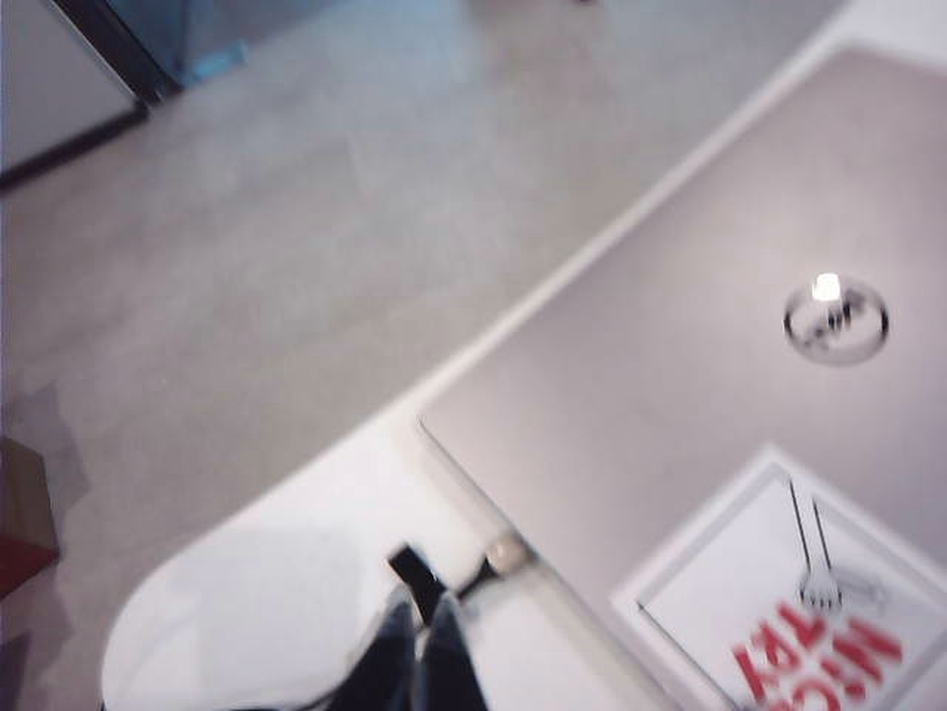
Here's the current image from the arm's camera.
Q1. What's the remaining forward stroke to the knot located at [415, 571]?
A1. Close to 0.157 m.

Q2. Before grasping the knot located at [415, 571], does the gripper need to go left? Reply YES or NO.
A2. YES

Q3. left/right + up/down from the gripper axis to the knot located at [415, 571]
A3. Shift 0.025 m to the left and 0.156 m down.

